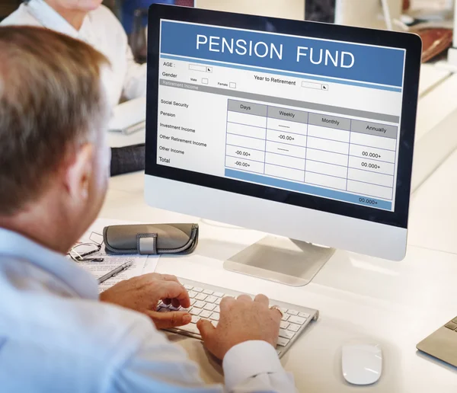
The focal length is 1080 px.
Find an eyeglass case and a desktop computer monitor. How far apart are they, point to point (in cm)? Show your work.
Eyeglass case: pixel (151, 238), depth ~ 181.9 cm
Desktop computer monitor: pixel (282, 133), depth ~ 170.0 cm
Gap in the image plane ~ 27.4 cm
Depth gap = 181.9 - 170.0 = 11.9 cm
Distance = sqrt(gap in the image plane**2 + depth gap**2) = sqrt(27.4**2 + 11.9**2) = 29.9 cm
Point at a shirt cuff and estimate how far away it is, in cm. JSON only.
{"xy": [249, 362], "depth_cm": 146.4}
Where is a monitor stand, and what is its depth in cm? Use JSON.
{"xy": [280, 260], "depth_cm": 180.8}
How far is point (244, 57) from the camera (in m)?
1.707
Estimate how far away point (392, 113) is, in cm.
162.1
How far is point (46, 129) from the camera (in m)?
1.262
